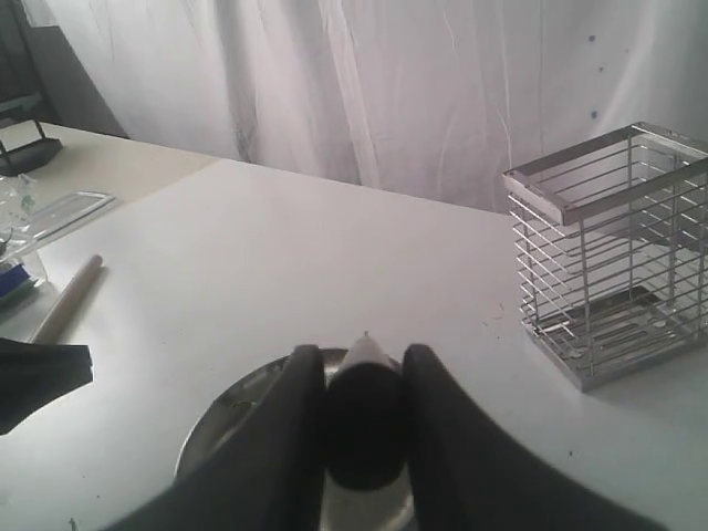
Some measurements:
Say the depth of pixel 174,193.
Pixel 174,193 sits about 1233 millimeters away.

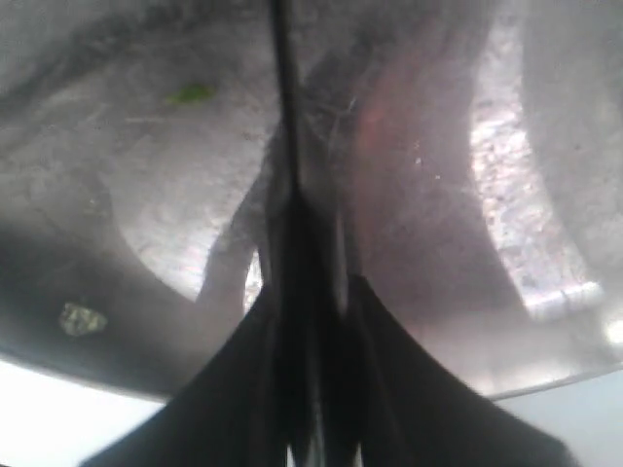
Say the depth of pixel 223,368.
Pixel 223,368 sits about 80 millimeters away.

